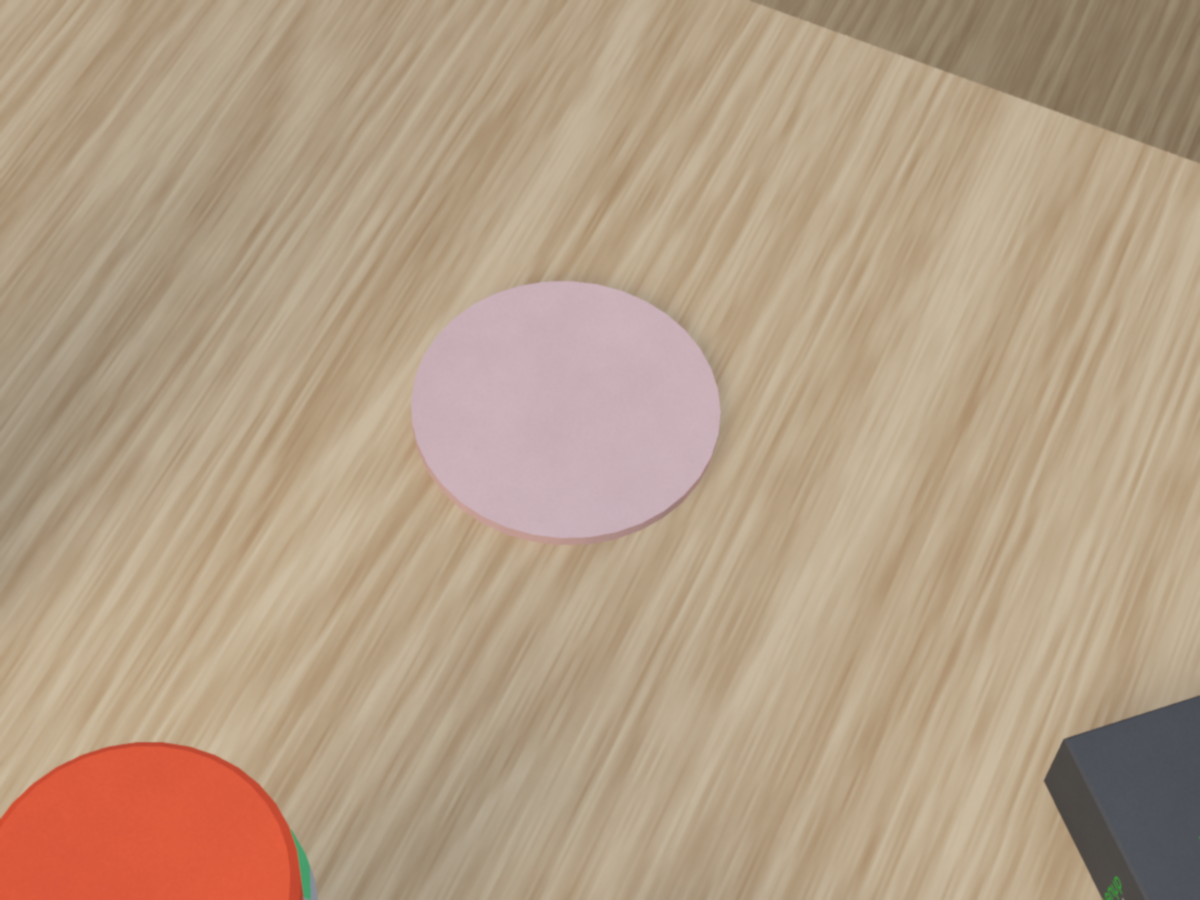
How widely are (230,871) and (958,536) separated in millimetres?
275

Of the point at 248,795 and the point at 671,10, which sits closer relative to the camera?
the point at 248,795

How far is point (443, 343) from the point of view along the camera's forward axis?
0.713m

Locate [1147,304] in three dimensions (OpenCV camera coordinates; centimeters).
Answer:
(16.8, -4.5, 73.9)

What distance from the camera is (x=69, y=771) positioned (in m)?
0.500

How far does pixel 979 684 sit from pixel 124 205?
298mm

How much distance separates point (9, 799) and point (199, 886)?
16.2 cm

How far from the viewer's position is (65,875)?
19.18 inches

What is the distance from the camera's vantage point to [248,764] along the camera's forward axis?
0.640m

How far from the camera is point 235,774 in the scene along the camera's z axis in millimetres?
501

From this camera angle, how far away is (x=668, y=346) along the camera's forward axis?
28.21 inches

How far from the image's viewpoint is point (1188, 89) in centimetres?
167.1

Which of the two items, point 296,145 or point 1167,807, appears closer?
point 1167,807

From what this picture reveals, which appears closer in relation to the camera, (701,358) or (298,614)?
(298,614)

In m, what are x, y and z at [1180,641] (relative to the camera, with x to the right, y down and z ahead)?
(0.163, 0.054, 0.675)

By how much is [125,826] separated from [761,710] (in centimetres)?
21.6

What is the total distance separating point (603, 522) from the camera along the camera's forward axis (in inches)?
26.85
